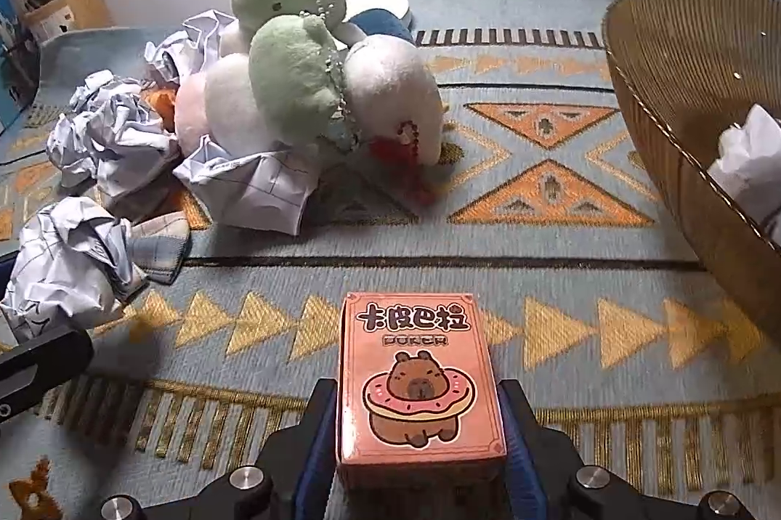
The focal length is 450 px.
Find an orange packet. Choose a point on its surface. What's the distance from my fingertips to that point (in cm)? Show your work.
Where the fingertips would meet: at (416, 400), depth ≈ 12.9 cm
Orange packet: at (418, 390), depth ≈ 10.8 cm
Forward = object depth - fingertip depth = 10.8 - 12.9 = -2.1 cm
Right of the fingertips ≈ 0.0 cm
Down from the fingertips ≈ -0.9 cm
Total distance = sqrt(forward^2 + right^2 + down^2) = sqrt((-2.1)^2 + 0.0^2 + (-0.9)^2) = 2.3 cm
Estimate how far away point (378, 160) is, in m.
0.21
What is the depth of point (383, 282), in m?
0.17
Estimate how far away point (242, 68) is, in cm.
16.5
